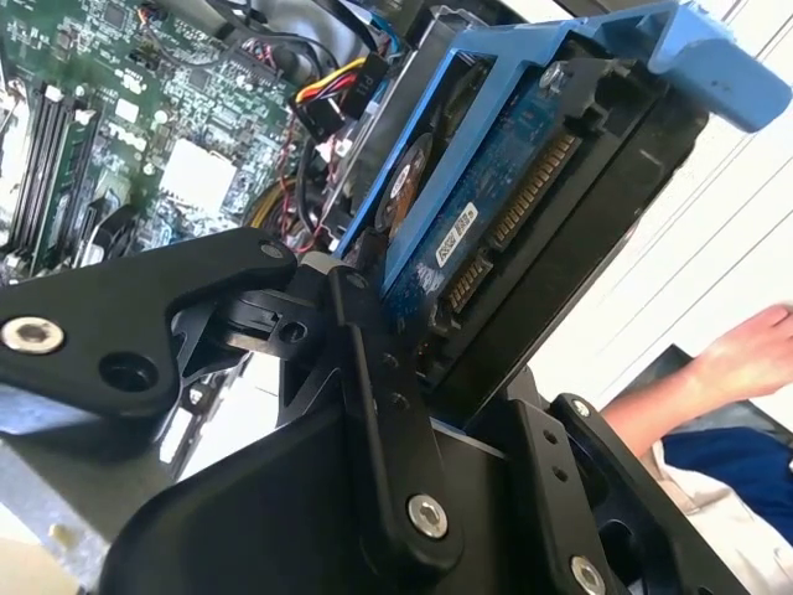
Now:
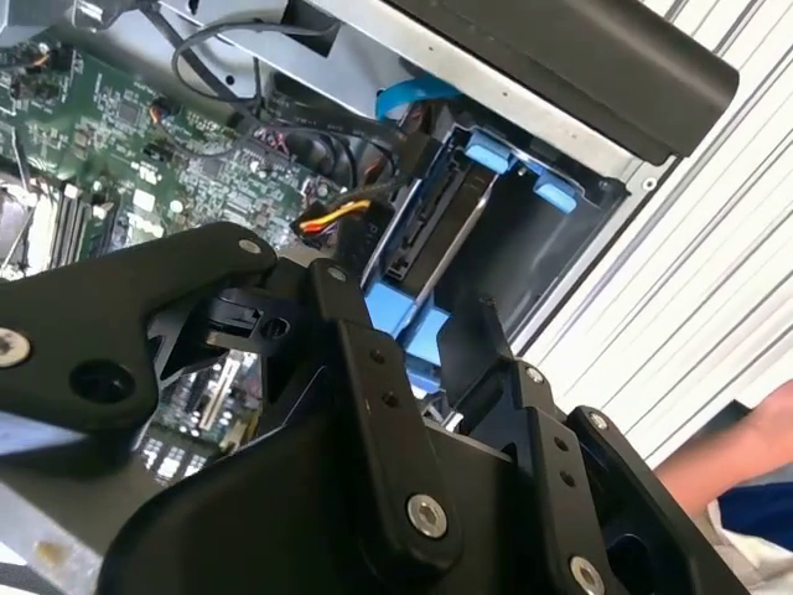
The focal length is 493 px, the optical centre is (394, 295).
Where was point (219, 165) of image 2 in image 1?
[206, 77]
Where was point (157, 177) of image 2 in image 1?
[142, 87]
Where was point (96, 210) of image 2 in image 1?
[78, 114]
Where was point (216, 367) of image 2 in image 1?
hidden
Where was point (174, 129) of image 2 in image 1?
[161, 36]
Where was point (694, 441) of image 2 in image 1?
[643, 388]
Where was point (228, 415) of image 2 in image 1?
hidden
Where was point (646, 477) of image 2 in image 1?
on the gripper
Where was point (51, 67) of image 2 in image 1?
out of view
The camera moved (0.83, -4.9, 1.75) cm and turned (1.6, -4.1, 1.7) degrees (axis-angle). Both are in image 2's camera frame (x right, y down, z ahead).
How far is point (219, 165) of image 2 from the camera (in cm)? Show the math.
Match in image 1: (206, 77)
Lens distortion: small
Without the rotation = (206, 77) rotated by (-1.6, 4.1, -1.7) degrees = (241, 103)
Shift in y = 103 - 165 = -62 px
Pixels from centre = 103 - 295 = -192 px
Depth = (focal length * move down - pixels from centre * move ahead) / shift = (493 * (-4.9) - (-192) * 1.75) / (-62) = (-2415.7 - (-336)) / (-62) = -2079.7 / (-62) = 33.5 cm
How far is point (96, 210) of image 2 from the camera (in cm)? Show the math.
Match in image 1: (78, 114)
Lens distortion: small
Without the rotation = (78, 114) rotated by (-1.6, 4.1, -1.7) degrees = (124, 145)
Shift in y = 145 - 210 = -65 px
Pixels from centre = 145 - 295 = -150 px
Depth = (focal length * move down - pixels from centre * move ahead) / shift = (493 * (-4.9) - (-150) * 1.75) / (-65) = (-2415.7 - (-262.5)) / (-65) = -2153.2 / (-65) = 33.1 cm
